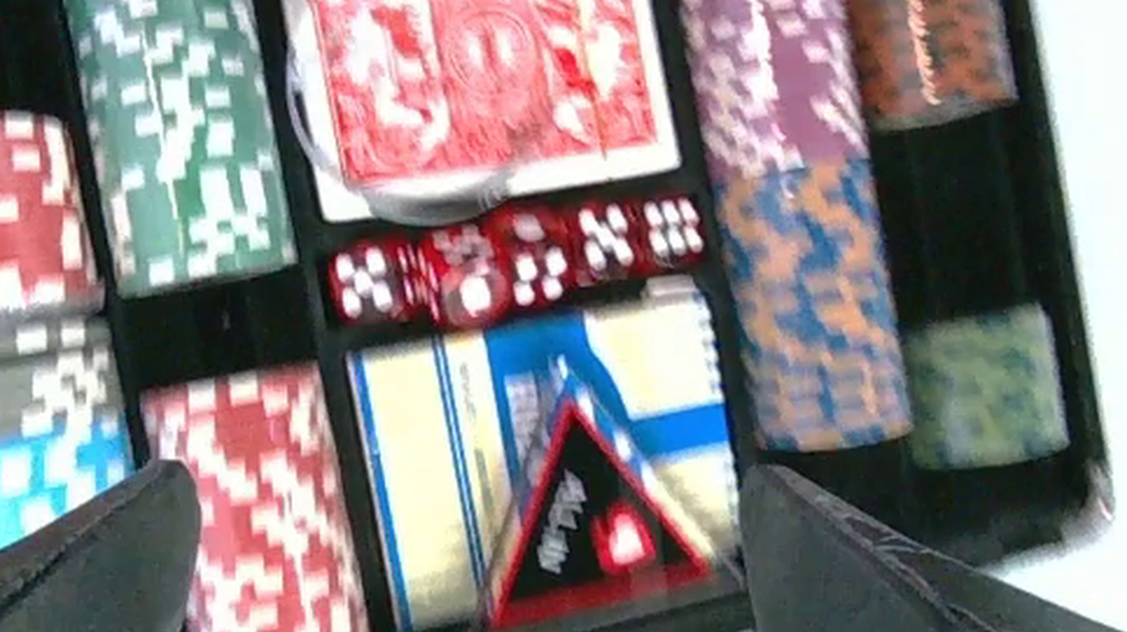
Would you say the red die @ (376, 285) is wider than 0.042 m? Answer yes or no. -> No
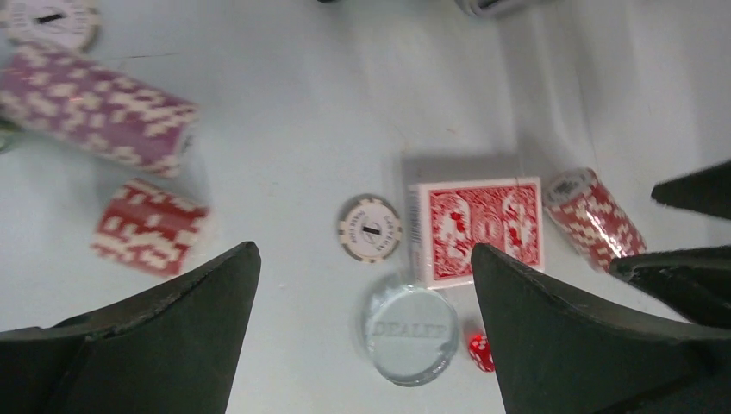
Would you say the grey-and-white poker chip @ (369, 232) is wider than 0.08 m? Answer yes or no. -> No
